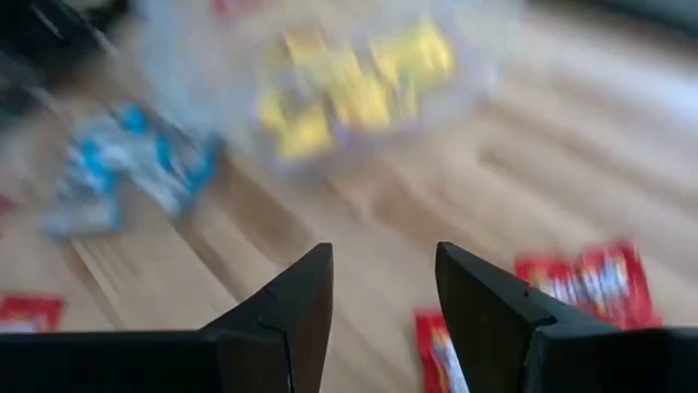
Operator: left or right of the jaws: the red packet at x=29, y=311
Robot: left
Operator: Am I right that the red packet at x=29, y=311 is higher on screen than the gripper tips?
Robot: no
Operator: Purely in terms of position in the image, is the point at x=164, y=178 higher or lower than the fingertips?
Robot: higher
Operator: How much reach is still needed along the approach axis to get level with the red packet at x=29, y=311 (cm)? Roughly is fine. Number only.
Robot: 19
